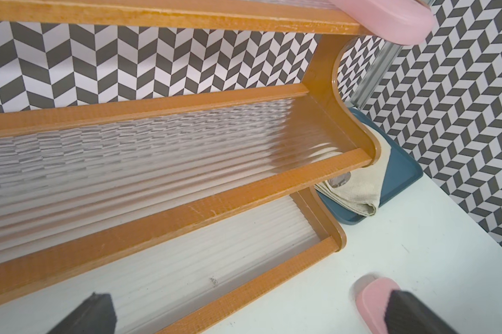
the pink case seen at (387, 10) above/below tool axis (wrist cam) ... up: 6.9 cm
remaining stroke from the gripper tips to the pink case seen at (387, 10) ... 16.1 cm
sideways move to the pink case seen at (387, 10) ... right: 11.2 cm
